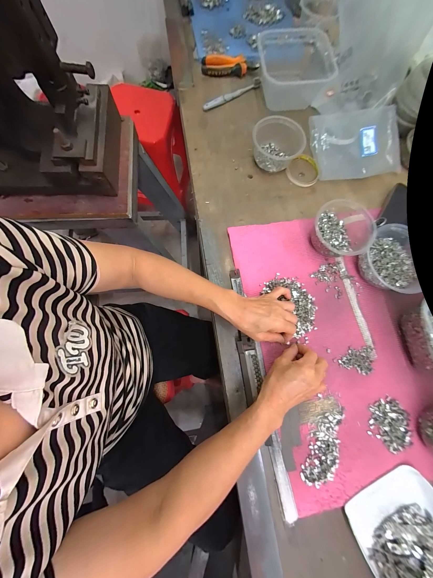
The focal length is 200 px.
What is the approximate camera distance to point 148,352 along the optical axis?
0.479 metres

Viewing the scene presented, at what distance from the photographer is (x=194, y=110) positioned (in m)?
0.504

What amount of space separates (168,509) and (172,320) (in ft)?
1.342

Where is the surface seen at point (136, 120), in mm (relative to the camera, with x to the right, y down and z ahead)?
(-331, -697, 821)

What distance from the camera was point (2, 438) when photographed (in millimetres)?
163

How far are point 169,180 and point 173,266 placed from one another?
844 mm

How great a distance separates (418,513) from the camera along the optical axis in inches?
12.78

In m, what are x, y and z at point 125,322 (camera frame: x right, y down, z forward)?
(-0.208, 0.077, 0.454)

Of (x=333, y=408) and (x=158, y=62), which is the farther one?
(x=158, y=62)

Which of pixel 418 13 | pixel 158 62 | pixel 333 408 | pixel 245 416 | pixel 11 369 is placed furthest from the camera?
pixel 158 62

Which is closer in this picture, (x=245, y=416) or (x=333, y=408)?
(x=245, y=416)

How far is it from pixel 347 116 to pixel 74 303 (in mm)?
702

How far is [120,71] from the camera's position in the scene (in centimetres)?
111.4

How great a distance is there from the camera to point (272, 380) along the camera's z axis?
306mm

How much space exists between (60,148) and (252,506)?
28.39 inches

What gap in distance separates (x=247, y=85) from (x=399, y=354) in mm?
735

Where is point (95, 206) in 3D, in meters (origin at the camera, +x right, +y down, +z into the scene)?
(-0.288, -0.198, 0.474)

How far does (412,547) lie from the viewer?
30.8 cm

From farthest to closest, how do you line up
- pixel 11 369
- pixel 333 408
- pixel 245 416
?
pixel 333 408 > pixel 245 416 > pixel 11 369

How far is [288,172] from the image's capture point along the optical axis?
1.556 feet

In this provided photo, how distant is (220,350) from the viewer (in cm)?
38.4

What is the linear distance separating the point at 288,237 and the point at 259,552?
548 millimetres

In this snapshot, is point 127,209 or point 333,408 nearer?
point 333,408
